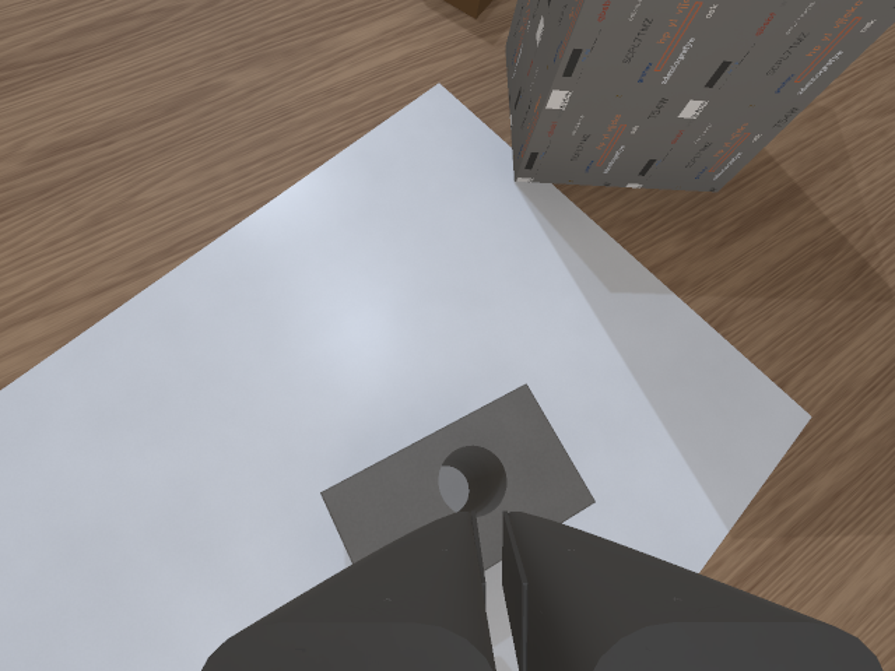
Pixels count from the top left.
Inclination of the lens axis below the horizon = 70°
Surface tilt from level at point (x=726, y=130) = 90°
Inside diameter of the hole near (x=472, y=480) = 19 millimetres
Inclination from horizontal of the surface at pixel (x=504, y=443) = 0°
